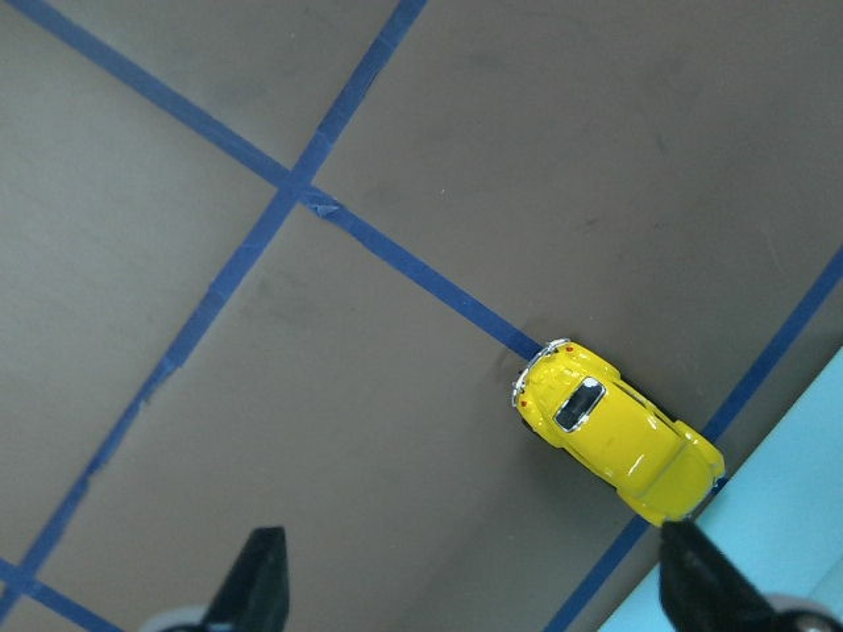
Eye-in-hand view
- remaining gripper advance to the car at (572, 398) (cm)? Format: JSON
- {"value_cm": 8.6}
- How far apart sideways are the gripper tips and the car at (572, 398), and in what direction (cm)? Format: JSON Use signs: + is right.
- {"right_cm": 4.7}
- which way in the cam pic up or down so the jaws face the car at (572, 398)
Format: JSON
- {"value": "up"}
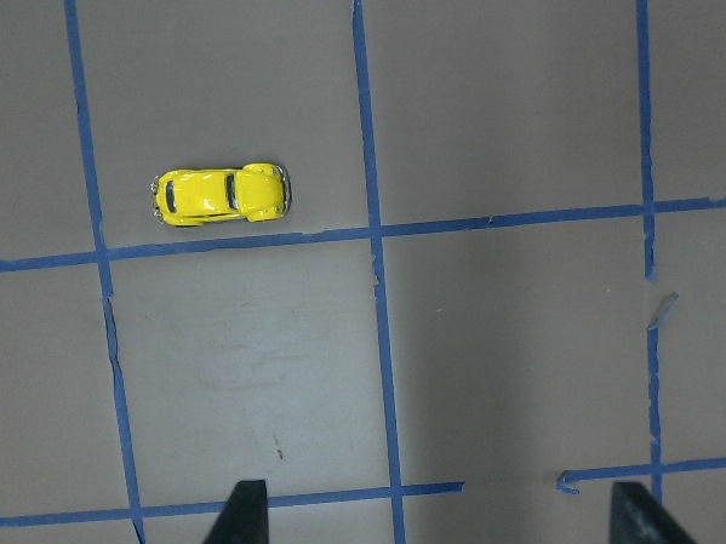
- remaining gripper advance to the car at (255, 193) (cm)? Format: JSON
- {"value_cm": 31.2}
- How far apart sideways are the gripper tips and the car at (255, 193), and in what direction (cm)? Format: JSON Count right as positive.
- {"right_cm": -12.6}
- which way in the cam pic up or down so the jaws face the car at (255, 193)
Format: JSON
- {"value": "up"}
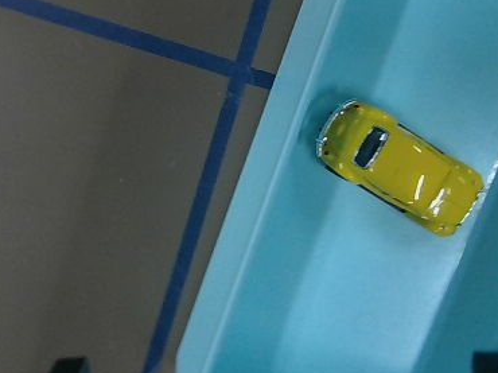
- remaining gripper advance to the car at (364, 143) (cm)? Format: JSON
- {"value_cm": 20.6}
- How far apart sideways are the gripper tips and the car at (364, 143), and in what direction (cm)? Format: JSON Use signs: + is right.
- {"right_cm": 6.5}
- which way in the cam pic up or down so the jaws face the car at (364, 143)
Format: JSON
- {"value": "up"}
